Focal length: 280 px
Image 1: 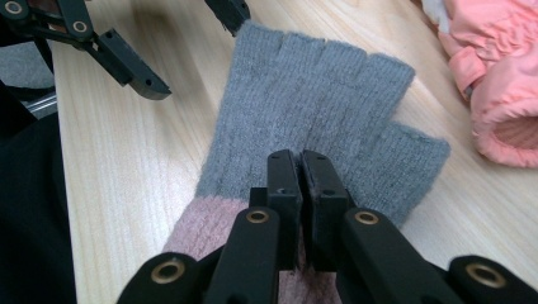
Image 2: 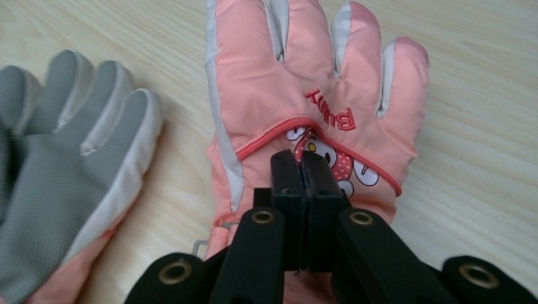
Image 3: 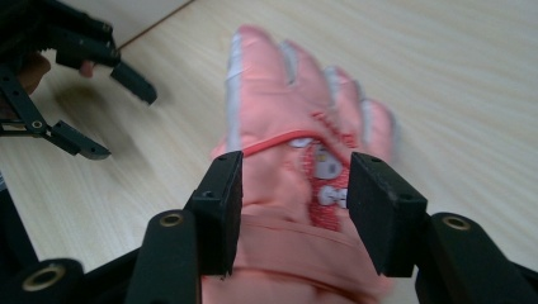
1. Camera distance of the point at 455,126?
about 8 inches
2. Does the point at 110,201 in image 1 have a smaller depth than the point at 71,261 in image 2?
no
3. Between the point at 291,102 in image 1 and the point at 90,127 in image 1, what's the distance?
about 6 inches
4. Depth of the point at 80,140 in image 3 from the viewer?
about 8 inches
